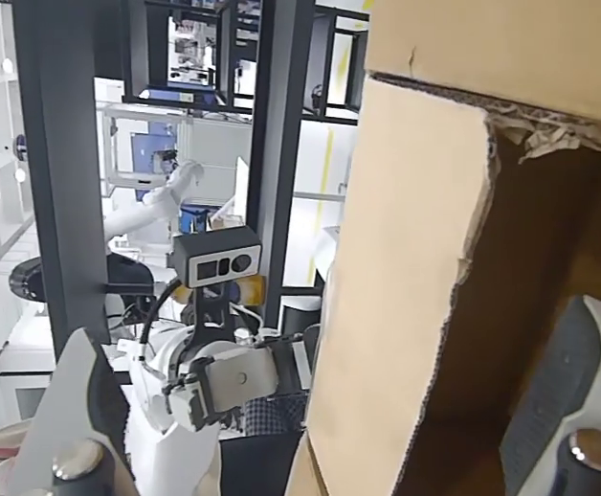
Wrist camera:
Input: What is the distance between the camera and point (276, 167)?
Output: Around 73.5 cm.
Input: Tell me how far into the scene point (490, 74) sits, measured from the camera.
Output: Around 12.5 cm.
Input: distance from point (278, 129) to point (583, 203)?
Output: Around 53.8 cm.
